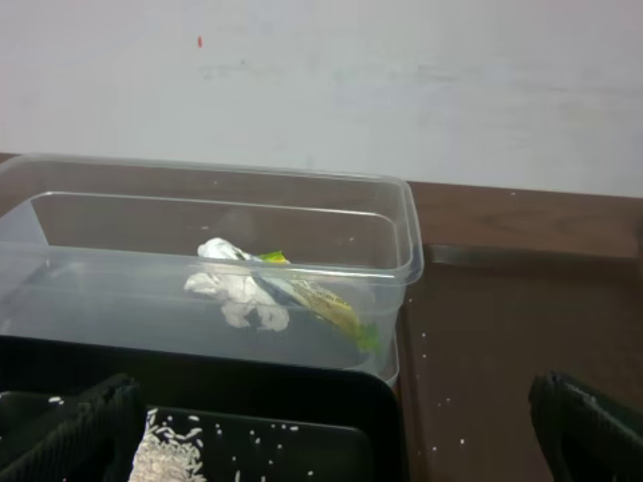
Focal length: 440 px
Seen from the camera, pixel (12, 98) lies at a depth of 23.8 in.
In this image, the depth of pixel (327, 135) is roughly 23.5 in.
The distance between the lens and pixel (31, 60) is 22.7 in.
The camera is separated from pixel (488, 173) by 23.9 in.
As for pixel (480, 159) and pixel (126, 260), the farther away is pixel (480, 159).
In this image, the depth of pixel (548, 351) is roughly 13.2 in.
The straight-line distance between pixel (327, 135) and pixel (126, 260) is 15.6 in.
